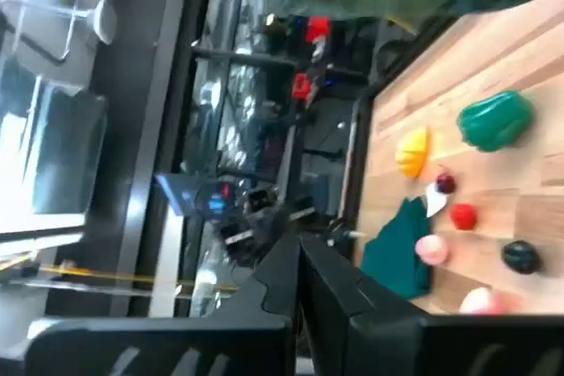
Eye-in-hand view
- the dark ball seen at [520, 257] vert. offset from the gripper's centerline, wrist cam: Down: 83 mm
- TCP lateral offset to the dark ball seen at [520, 257]: Right: 180 mm
- gripper advance to level with the dark ball seen at [520, 257]: 124 mm
